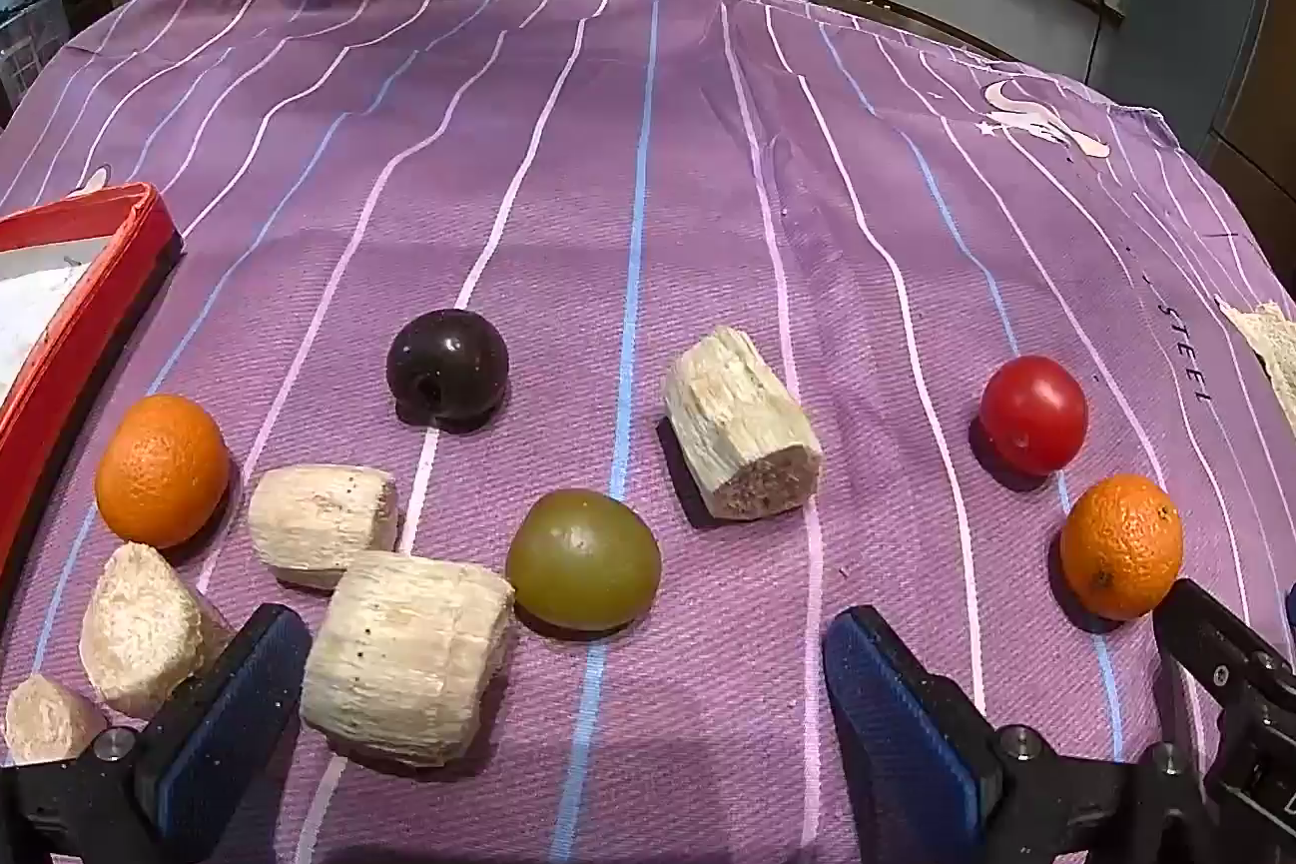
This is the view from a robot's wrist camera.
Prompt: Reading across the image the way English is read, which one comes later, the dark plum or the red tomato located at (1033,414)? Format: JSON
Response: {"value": "the red tomato"}

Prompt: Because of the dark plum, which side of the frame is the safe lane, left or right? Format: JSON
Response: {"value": "right"}

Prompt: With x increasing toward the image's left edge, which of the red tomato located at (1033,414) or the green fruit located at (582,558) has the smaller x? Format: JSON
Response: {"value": "the red tomato"}

